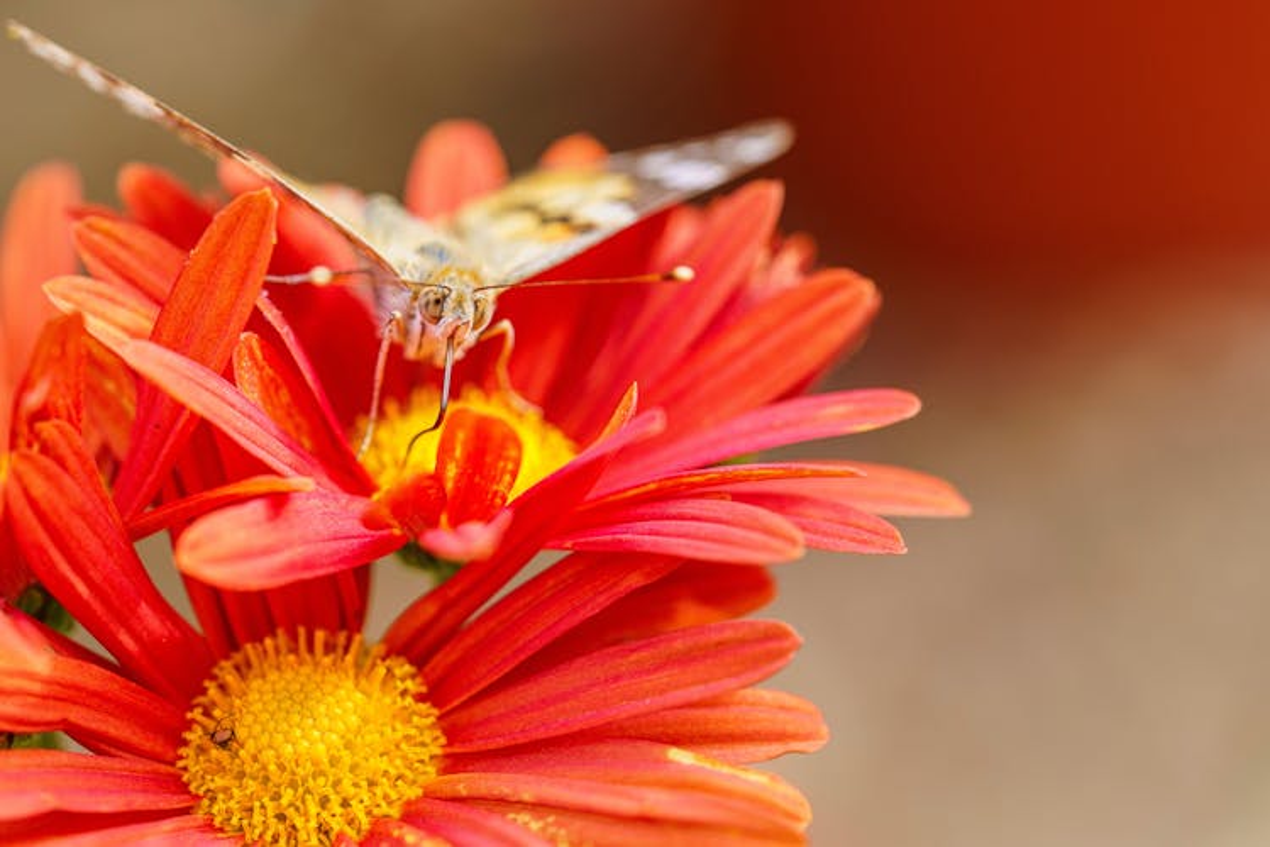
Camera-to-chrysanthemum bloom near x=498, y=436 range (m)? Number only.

0.119

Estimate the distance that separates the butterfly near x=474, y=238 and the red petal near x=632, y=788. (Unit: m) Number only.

0.044

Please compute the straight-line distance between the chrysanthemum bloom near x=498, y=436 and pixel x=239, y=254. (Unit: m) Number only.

0.016

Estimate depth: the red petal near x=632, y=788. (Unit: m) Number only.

0.112

